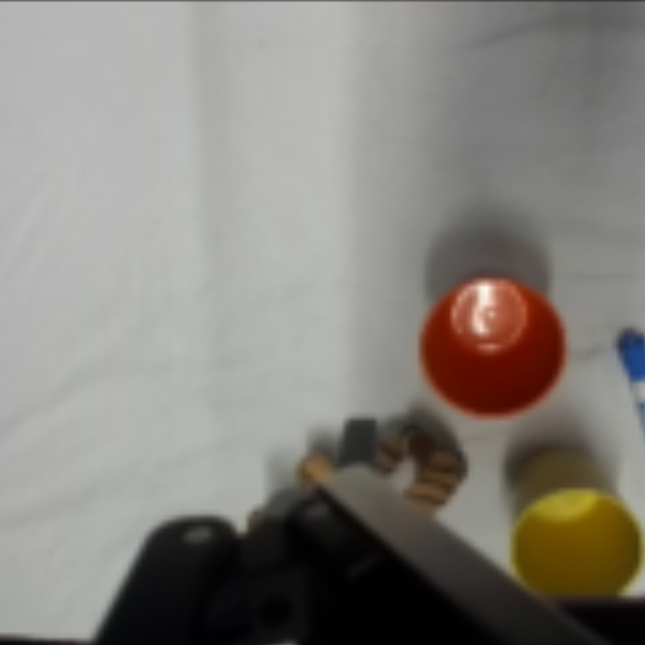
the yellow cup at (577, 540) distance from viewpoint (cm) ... 40.4
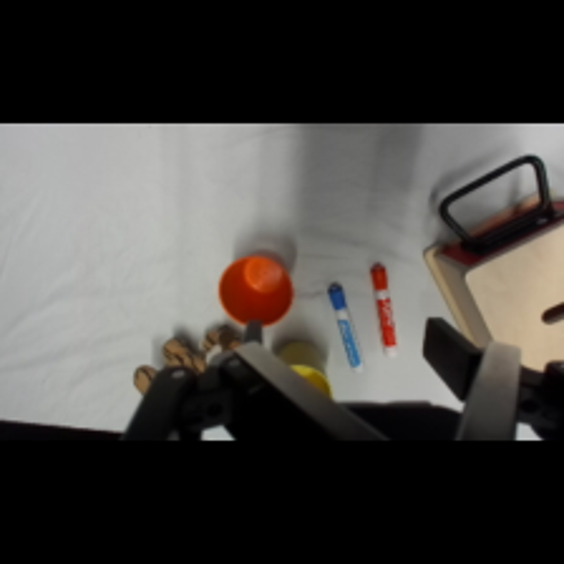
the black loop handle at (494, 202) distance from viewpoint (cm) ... 35.3
